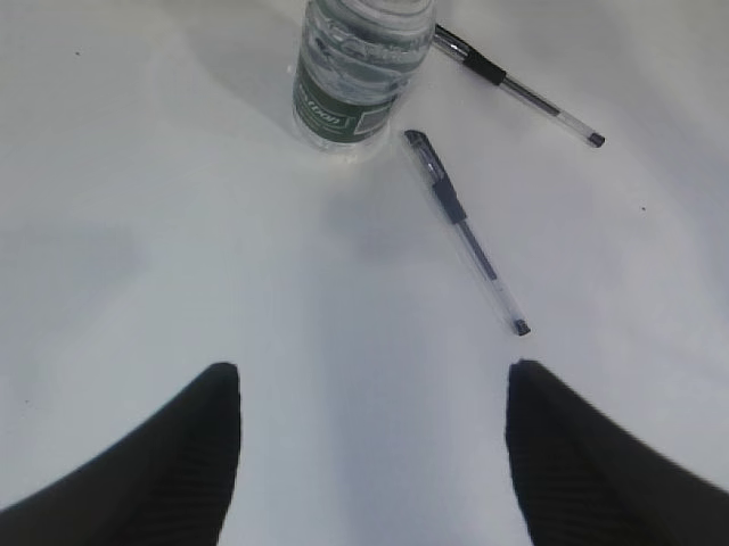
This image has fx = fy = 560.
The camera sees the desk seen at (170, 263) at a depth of 13 inches.
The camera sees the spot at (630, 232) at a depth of 15 inches.
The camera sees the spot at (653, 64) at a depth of 16 inches.
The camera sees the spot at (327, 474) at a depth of 13 inches.
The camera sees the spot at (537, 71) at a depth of 15 inches.
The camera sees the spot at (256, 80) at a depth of 14 inches.
